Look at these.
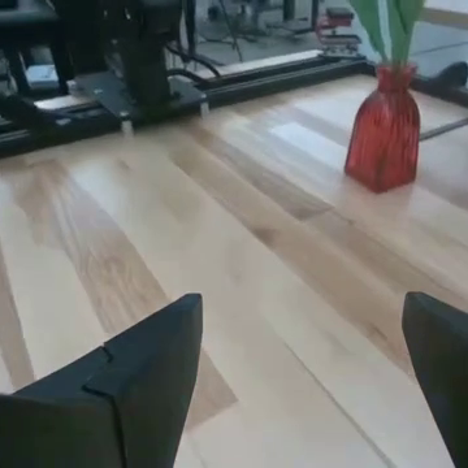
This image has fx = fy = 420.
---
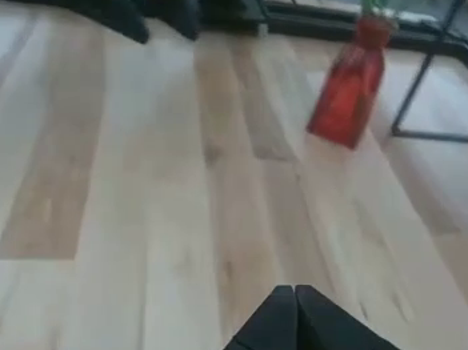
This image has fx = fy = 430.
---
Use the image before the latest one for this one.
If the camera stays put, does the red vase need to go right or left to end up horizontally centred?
left
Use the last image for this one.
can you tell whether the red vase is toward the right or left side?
right
